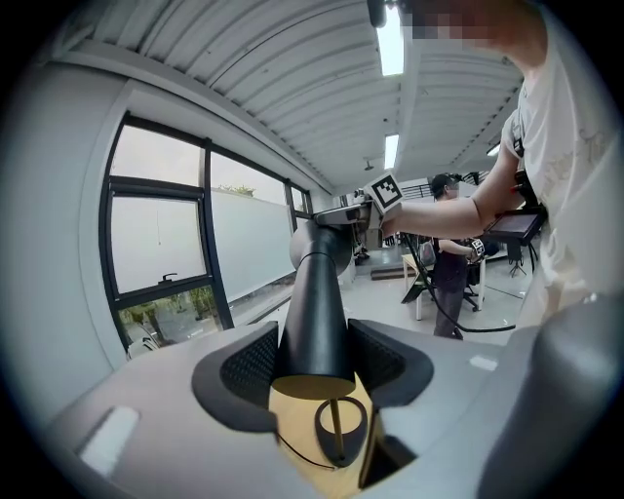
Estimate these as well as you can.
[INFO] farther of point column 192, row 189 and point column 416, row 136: point column 416, row 136
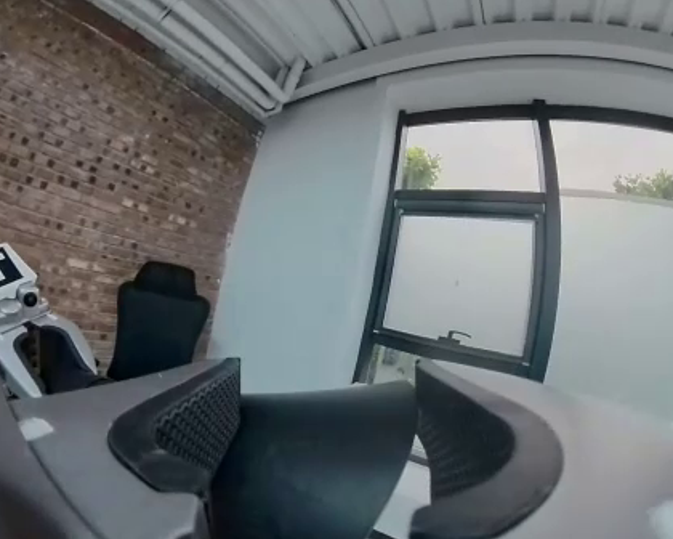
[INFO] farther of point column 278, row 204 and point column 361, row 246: point column 278, row 204
